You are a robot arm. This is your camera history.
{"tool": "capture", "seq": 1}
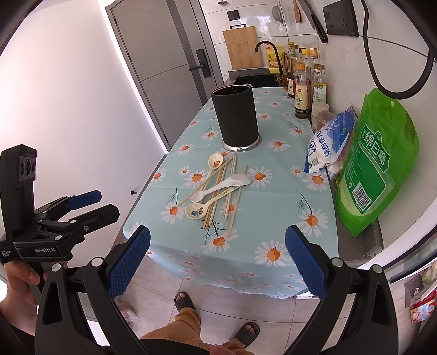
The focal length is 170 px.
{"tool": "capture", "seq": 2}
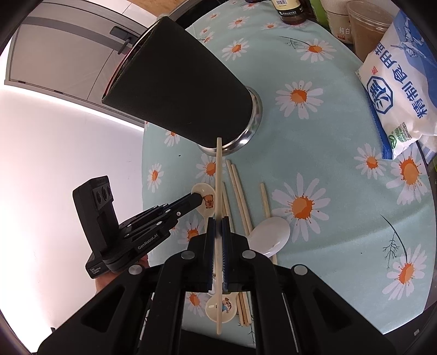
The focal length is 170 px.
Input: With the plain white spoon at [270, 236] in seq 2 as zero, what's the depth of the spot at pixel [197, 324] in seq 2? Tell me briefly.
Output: 4.6 cm, approximately.
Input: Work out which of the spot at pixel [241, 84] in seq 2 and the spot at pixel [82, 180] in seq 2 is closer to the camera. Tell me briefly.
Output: The closer one is the spot at pixel [241, 84] in seq 2.
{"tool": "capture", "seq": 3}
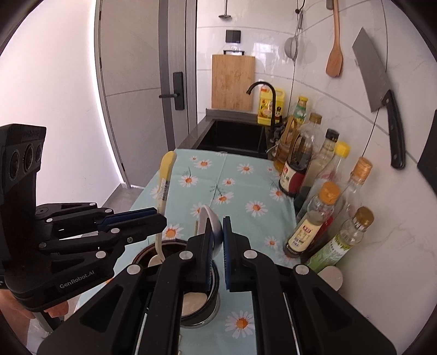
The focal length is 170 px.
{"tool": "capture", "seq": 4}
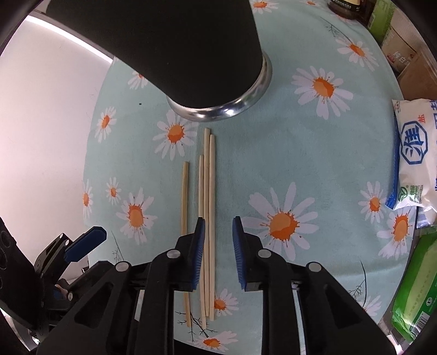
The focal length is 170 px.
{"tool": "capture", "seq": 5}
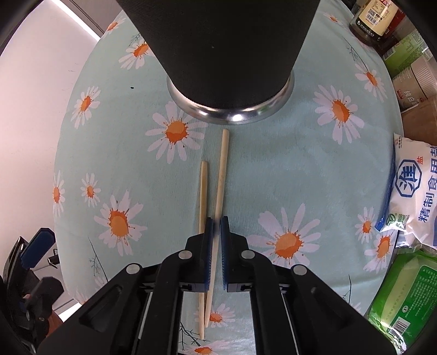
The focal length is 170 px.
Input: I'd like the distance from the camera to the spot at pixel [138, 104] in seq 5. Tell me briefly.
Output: 14.0 cm.
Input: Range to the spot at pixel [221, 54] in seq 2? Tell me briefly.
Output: Looks like 27.4 cm.
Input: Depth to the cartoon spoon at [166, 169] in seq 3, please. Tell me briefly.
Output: It's about 13.4 cm away.
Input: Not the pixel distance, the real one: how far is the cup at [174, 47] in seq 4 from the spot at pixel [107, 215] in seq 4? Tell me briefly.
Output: Approximately 21.9 cm.
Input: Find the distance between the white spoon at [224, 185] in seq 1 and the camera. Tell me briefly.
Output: The depth is 35.9 cm.
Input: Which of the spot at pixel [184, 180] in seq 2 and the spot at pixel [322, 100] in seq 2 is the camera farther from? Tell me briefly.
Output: It's the spot at pixel [184, 180] in seq 2.
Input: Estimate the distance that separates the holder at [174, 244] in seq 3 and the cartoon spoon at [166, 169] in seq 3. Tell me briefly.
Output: Somewhere around 11.3 cm.
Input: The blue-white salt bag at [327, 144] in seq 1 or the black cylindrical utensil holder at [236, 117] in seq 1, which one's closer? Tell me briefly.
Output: That's the blue-white salt bag.
